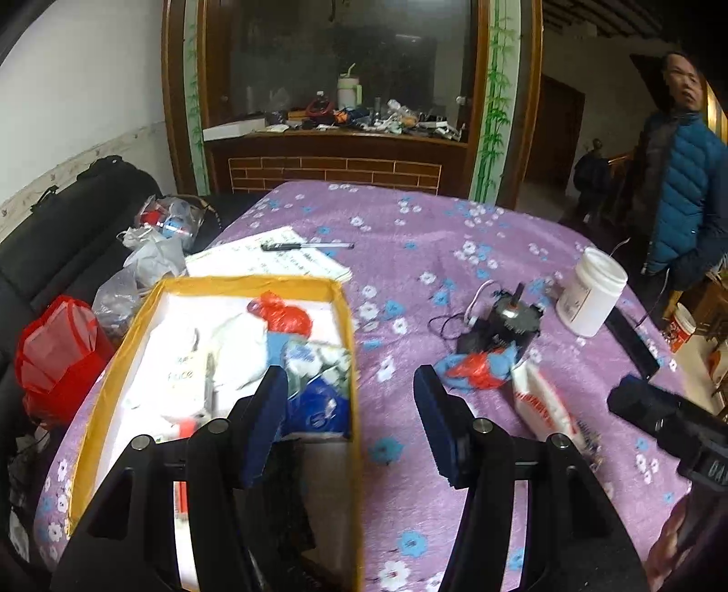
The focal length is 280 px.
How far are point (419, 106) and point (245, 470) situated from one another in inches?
53.18

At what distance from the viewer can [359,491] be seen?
15.0cm

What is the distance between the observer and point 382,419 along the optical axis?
0.23 metres

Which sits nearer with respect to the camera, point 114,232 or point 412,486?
point 412,486

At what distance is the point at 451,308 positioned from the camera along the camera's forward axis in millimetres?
339

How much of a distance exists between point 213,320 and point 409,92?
123.5cm

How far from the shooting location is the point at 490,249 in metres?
0.46

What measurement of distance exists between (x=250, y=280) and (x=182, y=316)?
0.308ft

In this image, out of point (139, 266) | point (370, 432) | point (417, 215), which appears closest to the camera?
point (370, 432)

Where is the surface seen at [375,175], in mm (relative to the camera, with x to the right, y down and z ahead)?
(109, -512, 1092)

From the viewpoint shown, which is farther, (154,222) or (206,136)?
(206,136)

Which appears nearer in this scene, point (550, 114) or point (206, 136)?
point (206, 136)

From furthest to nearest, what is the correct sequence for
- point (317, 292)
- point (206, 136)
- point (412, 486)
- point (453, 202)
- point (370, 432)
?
1. point (206, 136)
2. point (453, 202)
3. point (317, 292)
4. point (370, 432)
5. point (412, 486)

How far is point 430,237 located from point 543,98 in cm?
473.4

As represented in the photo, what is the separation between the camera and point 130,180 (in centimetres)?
88.8

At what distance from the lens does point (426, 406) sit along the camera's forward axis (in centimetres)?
9.7

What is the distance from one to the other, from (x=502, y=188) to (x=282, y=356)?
54.71 inches

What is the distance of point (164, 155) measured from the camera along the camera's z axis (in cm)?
126.0

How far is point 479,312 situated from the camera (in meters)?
0.32

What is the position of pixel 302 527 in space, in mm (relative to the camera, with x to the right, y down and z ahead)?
(-32, 156, 142)

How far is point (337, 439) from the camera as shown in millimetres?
192

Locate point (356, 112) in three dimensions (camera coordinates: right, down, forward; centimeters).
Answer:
(3.0, -81.2, 103.3)

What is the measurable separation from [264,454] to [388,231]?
0.45 m
